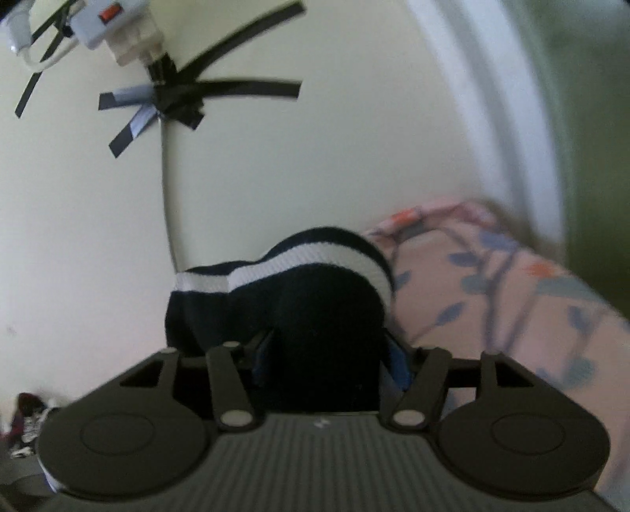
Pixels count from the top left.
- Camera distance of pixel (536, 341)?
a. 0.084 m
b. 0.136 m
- b
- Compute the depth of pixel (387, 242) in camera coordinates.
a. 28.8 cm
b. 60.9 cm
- a
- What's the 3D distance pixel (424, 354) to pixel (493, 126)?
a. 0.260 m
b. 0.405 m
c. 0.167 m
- a
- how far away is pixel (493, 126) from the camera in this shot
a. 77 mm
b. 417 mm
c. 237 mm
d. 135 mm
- c
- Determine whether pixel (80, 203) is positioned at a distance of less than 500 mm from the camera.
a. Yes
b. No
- a
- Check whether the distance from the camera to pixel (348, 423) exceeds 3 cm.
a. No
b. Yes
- b
